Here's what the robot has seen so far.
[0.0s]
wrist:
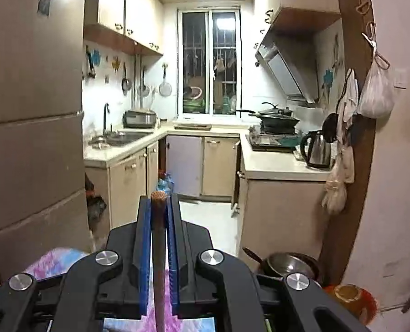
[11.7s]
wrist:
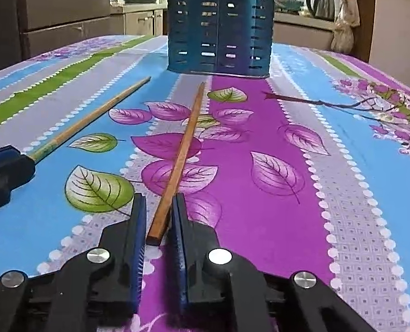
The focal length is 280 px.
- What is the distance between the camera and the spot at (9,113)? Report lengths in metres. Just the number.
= 0.22
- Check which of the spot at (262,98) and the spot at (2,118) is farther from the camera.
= spot at (262,98)
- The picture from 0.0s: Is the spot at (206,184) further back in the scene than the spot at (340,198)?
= yes
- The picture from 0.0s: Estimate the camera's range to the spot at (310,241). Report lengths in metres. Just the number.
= 1.58
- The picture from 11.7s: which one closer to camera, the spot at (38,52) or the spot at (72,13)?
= spot at (38,52)
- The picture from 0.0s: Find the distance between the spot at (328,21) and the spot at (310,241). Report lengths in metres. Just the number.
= 1.31
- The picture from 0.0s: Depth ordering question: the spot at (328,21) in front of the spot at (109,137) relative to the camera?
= yes
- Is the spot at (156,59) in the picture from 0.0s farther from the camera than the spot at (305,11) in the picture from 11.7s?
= yes
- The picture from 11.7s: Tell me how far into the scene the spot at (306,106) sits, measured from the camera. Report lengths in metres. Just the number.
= 0.28
